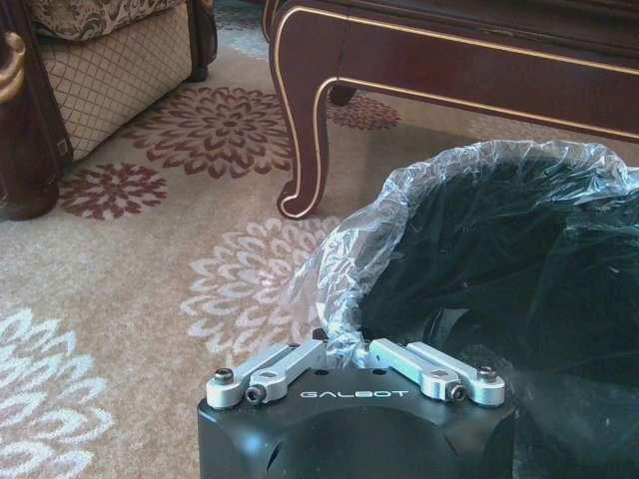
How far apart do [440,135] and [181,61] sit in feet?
2.828

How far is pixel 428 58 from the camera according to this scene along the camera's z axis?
2.031 ft

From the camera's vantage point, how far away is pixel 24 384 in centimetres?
52.0

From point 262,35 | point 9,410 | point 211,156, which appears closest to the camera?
point 9,410

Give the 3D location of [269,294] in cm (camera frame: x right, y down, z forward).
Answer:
(-9.4, 8.6, 69.7)

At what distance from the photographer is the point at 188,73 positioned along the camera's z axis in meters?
1.276

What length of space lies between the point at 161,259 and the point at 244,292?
0.565 ft

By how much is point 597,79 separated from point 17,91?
91.9cm

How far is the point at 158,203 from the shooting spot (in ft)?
2.787

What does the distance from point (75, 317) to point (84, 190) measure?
358mm

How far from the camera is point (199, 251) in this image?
0.754m

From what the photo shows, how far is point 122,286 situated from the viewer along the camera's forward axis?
0.666 metres

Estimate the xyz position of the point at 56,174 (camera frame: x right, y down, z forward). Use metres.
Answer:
(-0.531, -0.144, 0.778)

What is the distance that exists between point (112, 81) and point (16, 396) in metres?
0.698

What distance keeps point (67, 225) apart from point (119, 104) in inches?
13.90

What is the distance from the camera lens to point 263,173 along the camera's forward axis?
0.997 m

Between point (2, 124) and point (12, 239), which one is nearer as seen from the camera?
point (2, 124)

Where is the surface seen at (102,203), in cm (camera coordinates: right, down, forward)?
(-46.3, -9.1, 82.3)

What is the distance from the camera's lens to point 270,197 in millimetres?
923

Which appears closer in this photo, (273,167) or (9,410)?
(9,410)

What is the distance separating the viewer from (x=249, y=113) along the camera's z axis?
1248 mm

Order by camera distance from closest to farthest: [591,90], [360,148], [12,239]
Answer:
1. [591,90]
2. [12,239]
3. [360,148]

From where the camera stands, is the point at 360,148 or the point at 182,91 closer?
the point at 360,148
